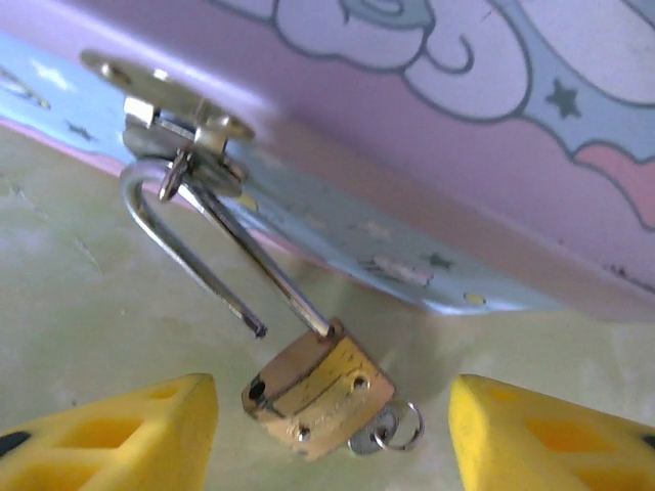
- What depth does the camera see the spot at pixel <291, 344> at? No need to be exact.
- 10 cm or so.
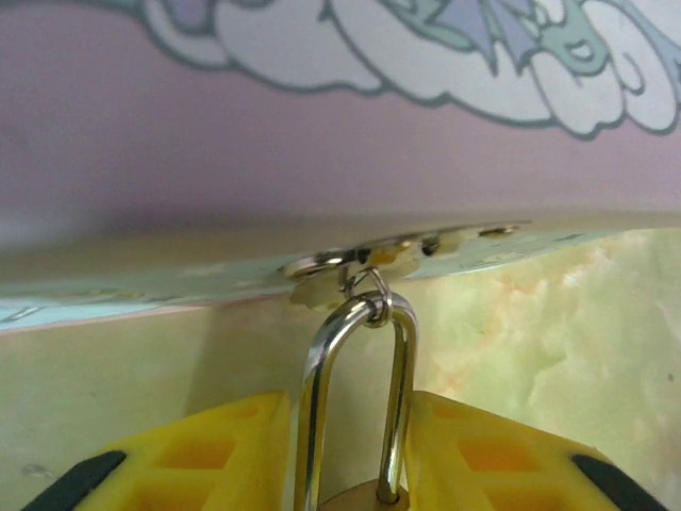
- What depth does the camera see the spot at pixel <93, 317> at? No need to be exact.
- 8 cm or so.
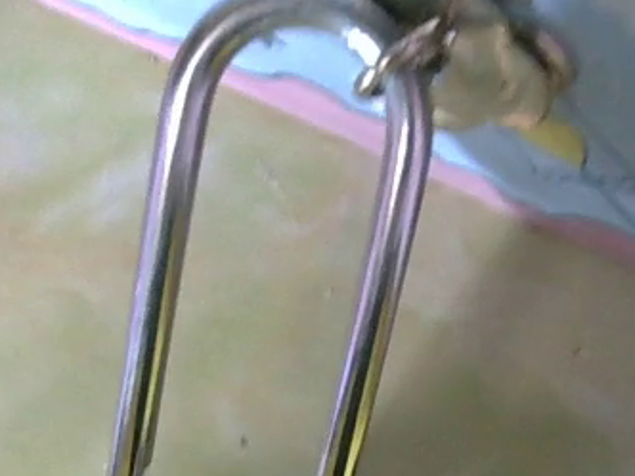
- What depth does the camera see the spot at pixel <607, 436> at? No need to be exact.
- 9 cm or so.
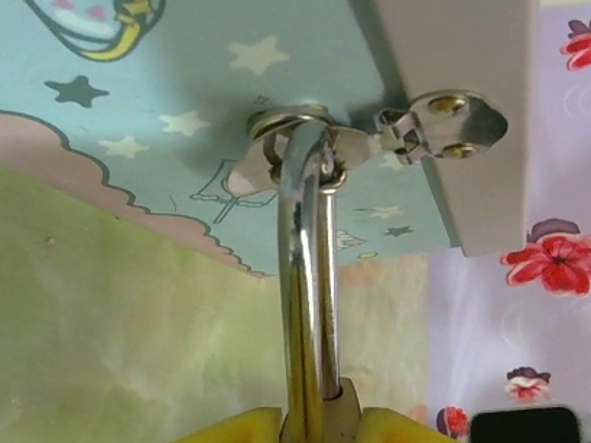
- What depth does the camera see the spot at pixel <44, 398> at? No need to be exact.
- 11 cm or so.
